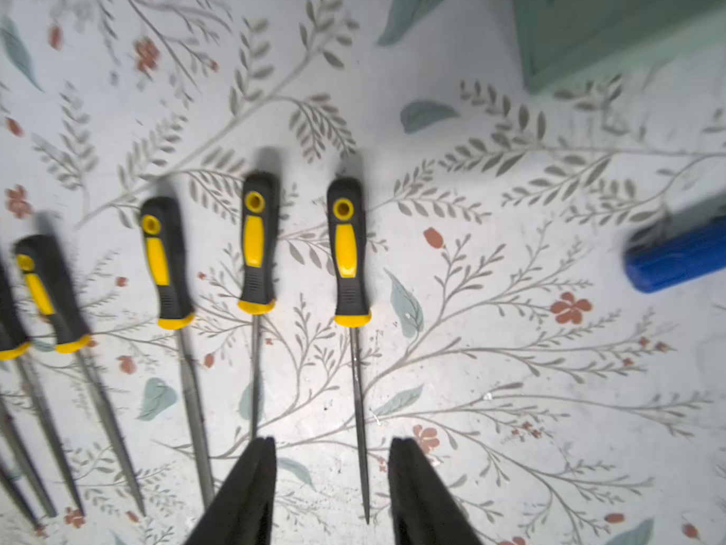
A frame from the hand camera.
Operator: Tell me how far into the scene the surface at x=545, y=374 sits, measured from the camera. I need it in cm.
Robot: roughly 17.5 centimeters
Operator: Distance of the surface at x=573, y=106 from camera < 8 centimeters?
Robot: nope
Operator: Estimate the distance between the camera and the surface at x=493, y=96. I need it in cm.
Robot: roughly 14.5 centimeters
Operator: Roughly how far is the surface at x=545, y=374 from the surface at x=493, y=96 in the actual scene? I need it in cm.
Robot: roughly 11.8 centimeters
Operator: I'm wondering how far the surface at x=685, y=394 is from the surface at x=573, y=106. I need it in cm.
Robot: roughly 12.7 centimeters
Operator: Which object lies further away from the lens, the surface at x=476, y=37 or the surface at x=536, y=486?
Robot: the surface at x=536, y=486
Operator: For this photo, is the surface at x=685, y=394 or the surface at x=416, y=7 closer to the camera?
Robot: the surface at x=416, y=7
